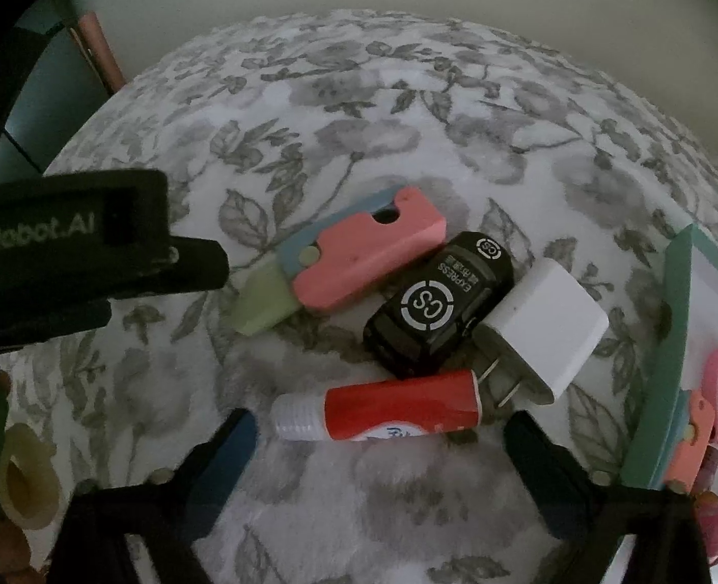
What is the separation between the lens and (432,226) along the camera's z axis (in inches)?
4.97

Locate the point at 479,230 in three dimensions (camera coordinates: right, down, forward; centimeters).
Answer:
(5.9, -3.2, 14.6)

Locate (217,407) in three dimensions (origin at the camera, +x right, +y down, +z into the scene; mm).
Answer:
(-65, 51, 125)

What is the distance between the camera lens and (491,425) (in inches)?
4.29

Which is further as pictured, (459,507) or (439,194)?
(439,194)

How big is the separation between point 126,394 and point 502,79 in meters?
0.361

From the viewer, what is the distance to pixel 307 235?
0.445 feet

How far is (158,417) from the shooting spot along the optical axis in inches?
4.94

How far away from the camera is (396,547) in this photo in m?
0.092

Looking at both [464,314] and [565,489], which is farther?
[464,314]

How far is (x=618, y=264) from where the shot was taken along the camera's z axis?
13.0cm

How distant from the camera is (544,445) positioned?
73mm

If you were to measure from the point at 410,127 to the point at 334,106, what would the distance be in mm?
63

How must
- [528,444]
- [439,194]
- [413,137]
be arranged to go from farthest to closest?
1. [413,137]
2. [439,194]
3. [528,444]

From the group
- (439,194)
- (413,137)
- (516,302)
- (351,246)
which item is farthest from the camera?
(413,137)

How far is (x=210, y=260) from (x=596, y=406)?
0.172m

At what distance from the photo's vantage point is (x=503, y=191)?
0.156m

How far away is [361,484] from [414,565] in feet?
0.140

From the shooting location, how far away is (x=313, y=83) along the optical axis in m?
0.213

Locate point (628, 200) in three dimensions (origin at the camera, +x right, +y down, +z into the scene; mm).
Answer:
(173, -66, 143)

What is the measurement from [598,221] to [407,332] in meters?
0.141

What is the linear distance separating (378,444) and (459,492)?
1.52 inches

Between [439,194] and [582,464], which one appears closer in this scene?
[582,464]
